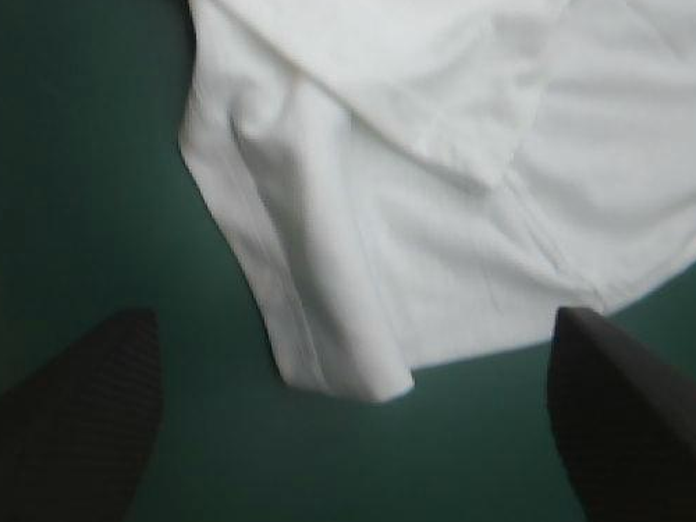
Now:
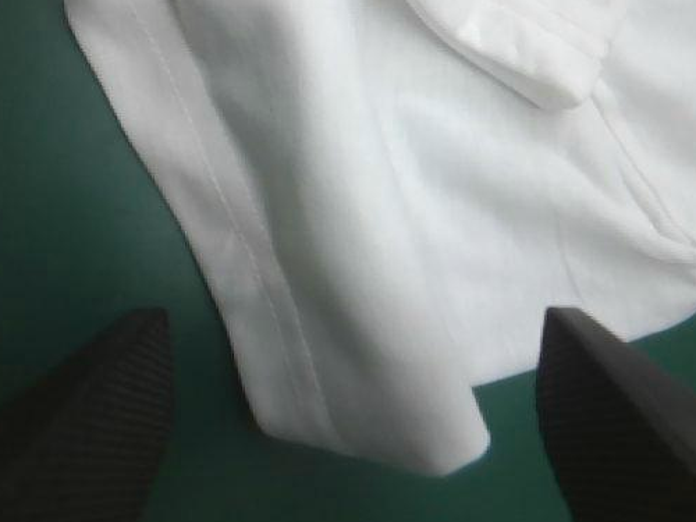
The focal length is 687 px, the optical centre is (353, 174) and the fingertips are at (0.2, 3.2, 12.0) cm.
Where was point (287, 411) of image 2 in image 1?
[298, 370]
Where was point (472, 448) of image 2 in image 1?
[399, 386]
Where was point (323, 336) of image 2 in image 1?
[318, 327]
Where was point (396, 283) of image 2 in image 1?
[360, 296]
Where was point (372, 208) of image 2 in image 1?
[348, 255]
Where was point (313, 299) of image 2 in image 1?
[313, 306]
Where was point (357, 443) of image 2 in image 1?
[336, 387]
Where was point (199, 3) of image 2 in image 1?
[252, 144]
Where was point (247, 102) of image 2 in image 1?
[277, 198]
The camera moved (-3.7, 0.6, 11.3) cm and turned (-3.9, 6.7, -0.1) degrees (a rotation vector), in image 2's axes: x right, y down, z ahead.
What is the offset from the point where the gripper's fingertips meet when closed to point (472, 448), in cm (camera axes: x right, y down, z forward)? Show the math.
Same point in image 1: (399, 386)
Lens distortion: small
With the camera's turn undone = (399, 386) rotated by (3.9, -6.7, 0.1) degrees = (318, 336)
Disparity in x = 318 - 472 = -154 px
Pixels from centre = 318 - 353 = -35 px
Depth = (focal length * move right - pixels from centre * move ahead) / disparity = (687 * (-3.7) - (-35) * 11.3) / (-154) = (-2541.9 - (-395.5)) / (-154) = -2146.4 / (-154) = 13.9 cm
Right of the camera = (x - centre x) * depth / focal length = (472 - 353) * 13.9 / 687 = 2.4 cm
Down from the camera = (y - centre y) * depth / focal length = (448 - 174) * 13.9 / 687 = 5.5 cm
From the fingertips = (right, down, depth) - fingertips = (2.4, 5.5, 13.9) - (0.2, 3.2, 12.0) = (2.2, 2.3, 1.9) cm
Between the fingers? no
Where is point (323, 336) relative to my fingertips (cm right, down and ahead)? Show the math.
Same point in image 1: (318, 327)
Lens distortion: small
With the camera's turn undone = (318, 327) rotated by (3.9, -6.7, 0.1) degrees = (237, 280)
Disparity in x = 237 - 323 = -86 px
Pixels from centre = 237 - 353 = -116 px
Depth = (focal length * move right - pixels from centre * move ahead) / disparity = (687 * (-3.7) - (-116) * 11.3) / (-86) = (-2541.9 - (-1310.8)) / (-86) = -1231.1 / (-86) = 14.3 cm
Right of the camera = (x - centre x) * depth / focal length = (323 - 353) * 14.3 / 687 = -0.6 cm
Down from the camera = (y - centre y) * depth / focal length = (336 - 174) * 14.3 / 687 = 3.4 cm
From the fingertips = (right, down, depth) - fingertips = (-0.6, 3.4, 14.3) - (0.2, 3.2, 12.0) = (-0.8, 0.2, 2.3) cm
Between the fingers? no
